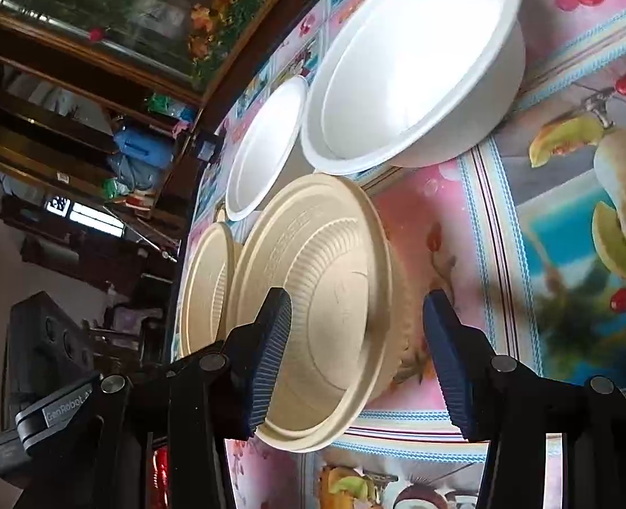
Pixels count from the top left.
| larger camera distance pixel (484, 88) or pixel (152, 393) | pixel (484, 88) |
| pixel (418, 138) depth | 0.119 meters |
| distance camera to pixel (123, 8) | 1.005 meters |
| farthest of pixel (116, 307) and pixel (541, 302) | pixel (116, 307) |
